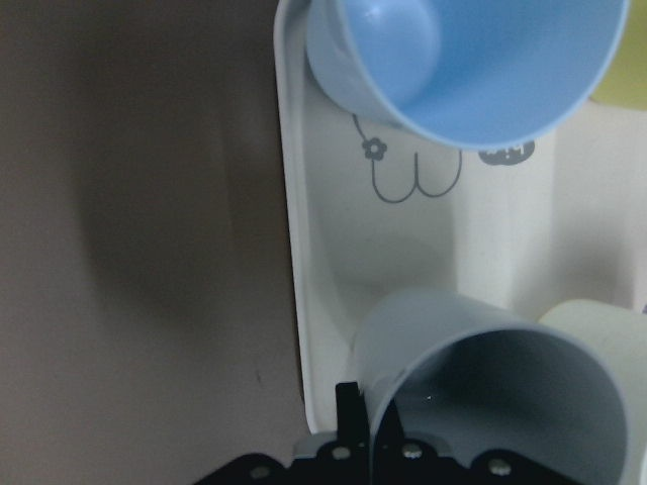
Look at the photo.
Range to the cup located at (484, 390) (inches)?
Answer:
8.1 in
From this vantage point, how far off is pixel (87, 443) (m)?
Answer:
0.199 m
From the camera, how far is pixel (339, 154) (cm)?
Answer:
19.5 cm
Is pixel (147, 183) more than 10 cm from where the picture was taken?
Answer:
yep
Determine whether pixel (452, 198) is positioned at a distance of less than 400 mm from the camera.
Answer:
yep
